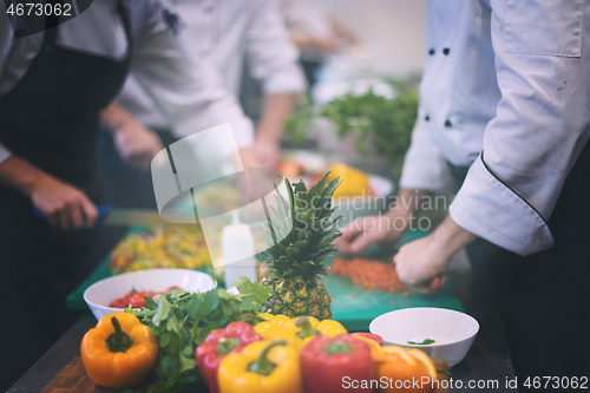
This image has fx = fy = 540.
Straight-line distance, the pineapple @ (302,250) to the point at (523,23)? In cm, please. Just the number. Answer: 39.4
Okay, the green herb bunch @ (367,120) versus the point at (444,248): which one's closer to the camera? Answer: point at (444,248)
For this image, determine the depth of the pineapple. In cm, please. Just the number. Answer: 67.5
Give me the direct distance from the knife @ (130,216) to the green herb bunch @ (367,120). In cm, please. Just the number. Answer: 56.8
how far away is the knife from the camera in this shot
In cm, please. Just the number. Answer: 109.6
